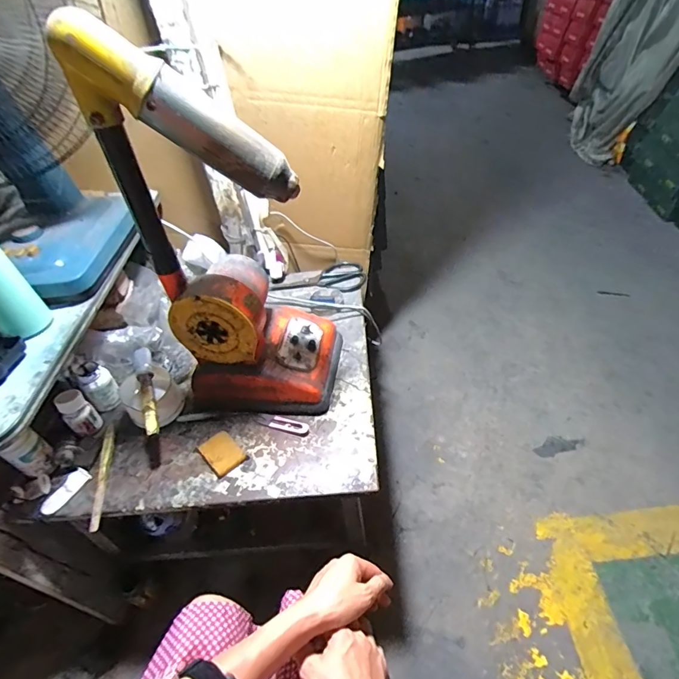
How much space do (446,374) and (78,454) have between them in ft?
3.024

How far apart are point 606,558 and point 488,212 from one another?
1.483 metres

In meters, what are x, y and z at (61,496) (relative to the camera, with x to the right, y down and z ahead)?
(-0.414, 0.236, 0.645)

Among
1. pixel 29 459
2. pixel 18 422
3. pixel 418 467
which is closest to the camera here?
pixel 18 422

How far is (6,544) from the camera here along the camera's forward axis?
63.5 cm

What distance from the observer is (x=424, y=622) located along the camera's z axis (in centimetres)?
79.8

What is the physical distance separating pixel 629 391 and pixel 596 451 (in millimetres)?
250

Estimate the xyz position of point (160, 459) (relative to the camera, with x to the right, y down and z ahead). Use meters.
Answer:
(-0.282, 0.191, 0.678)

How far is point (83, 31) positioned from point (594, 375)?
130.2 centimetres

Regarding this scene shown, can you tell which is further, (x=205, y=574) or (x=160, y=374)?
(x=205, y=574)

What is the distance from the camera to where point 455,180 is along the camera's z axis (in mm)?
2102

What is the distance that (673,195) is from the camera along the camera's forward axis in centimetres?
162.2

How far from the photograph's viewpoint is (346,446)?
0.662 m

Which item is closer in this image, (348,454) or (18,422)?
(18,422)

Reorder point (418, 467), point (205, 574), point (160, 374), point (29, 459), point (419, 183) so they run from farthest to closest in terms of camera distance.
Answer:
1. point (419, 183)
2. point (418, 467)
3. point (205, 574)
4. point (160, 374)
5. point (29, 459)

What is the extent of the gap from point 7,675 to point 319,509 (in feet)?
2.160

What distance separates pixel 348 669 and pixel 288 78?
89.6 centimetres

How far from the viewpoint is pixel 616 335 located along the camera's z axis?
4.254 ft

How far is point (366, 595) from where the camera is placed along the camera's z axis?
1.465 ft

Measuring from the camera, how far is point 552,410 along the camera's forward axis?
111.0 centimetres

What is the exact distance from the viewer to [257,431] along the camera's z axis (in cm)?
70.1

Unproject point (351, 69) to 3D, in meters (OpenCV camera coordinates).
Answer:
(0.023, -0.481, 0.766)

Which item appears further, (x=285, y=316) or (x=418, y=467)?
(x=418, y=467)
